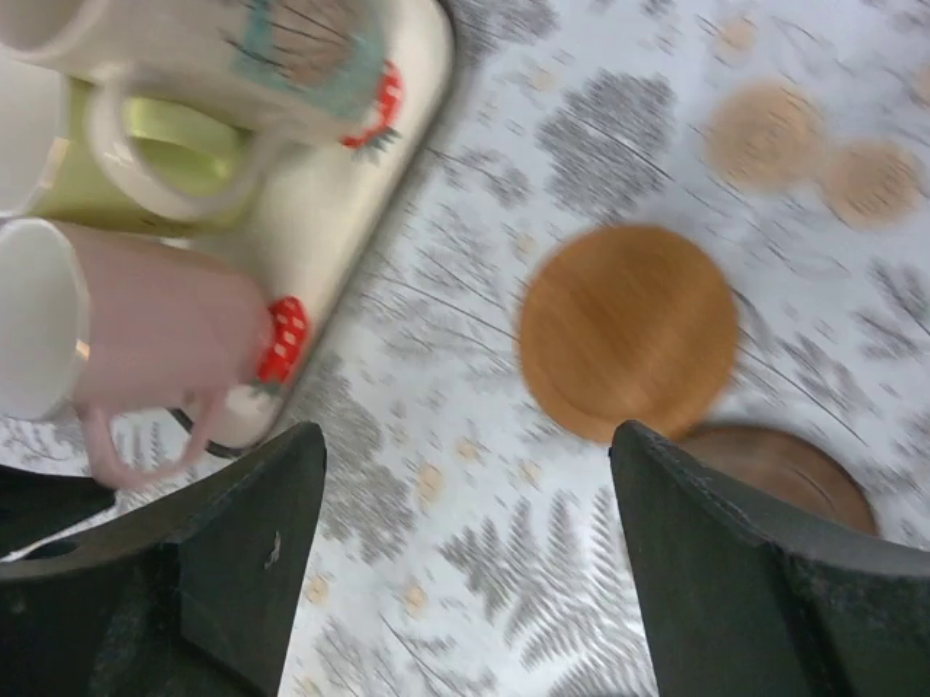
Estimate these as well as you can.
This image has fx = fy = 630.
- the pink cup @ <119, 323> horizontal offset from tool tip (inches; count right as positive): -5.5
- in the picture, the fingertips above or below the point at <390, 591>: above
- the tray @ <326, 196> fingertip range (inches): 8.5
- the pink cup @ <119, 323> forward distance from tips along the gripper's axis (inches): 3.5
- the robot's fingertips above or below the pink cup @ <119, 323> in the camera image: below
